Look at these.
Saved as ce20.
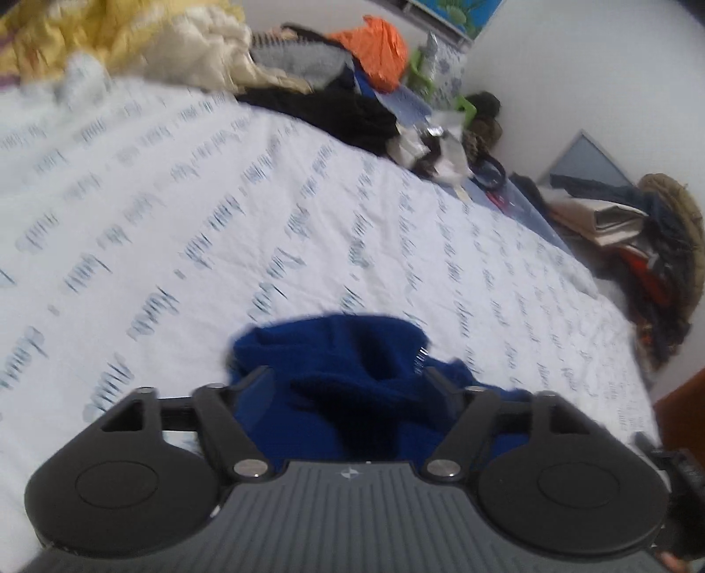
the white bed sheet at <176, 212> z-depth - 24.8 cm.
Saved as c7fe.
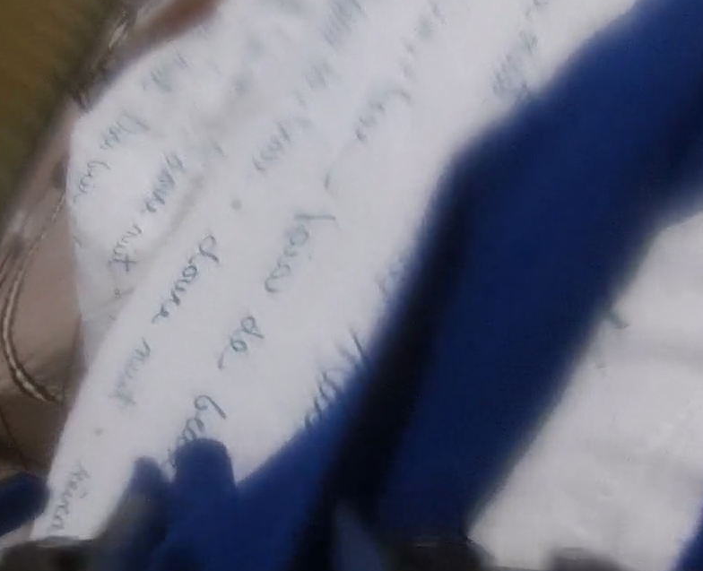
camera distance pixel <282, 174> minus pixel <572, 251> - 14.5 cm.
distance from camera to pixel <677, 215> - 15.0 cm.
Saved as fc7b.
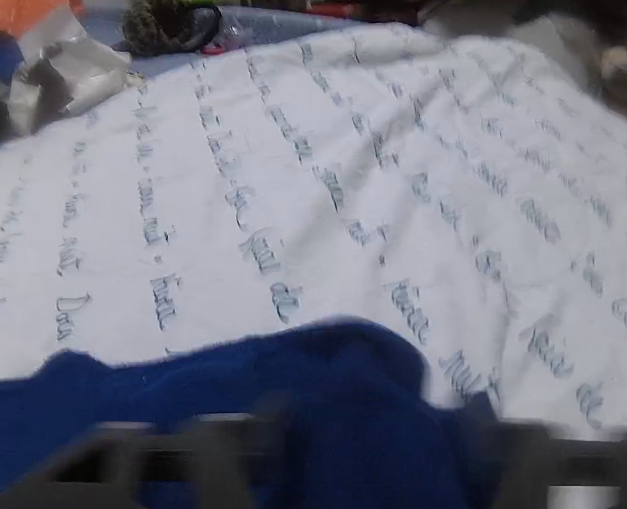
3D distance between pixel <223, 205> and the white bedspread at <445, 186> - 16.1 cm.
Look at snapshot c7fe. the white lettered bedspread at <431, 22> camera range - 28.1 cm.
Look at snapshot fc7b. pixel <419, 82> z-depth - 47.3 cm.
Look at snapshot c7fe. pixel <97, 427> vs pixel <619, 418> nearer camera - Pixel <619, 418>.
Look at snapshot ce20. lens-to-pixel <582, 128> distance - 167.3 cm.
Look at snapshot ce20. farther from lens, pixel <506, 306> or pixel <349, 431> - Pixel <506, 306>.
